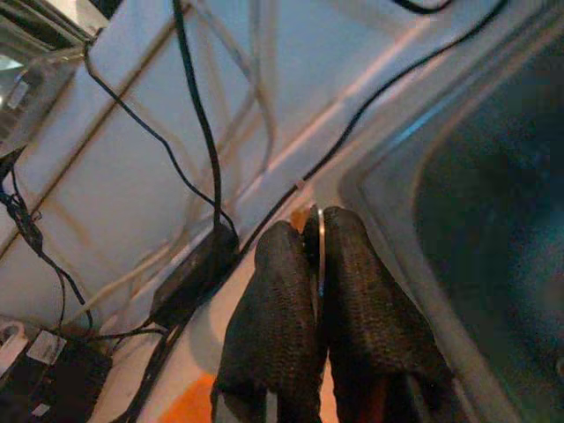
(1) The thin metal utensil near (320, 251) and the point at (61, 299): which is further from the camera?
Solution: point at (61, 299)
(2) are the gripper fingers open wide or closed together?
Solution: closed together
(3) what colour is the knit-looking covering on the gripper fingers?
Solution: very dark, black or dark brown
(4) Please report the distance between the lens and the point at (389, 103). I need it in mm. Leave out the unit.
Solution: 352
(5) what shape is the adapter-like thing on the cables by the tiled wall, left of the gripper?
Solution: It's an elongated, roughly rectangular block.
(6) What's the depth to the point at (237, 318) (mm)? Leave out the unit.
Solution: 69
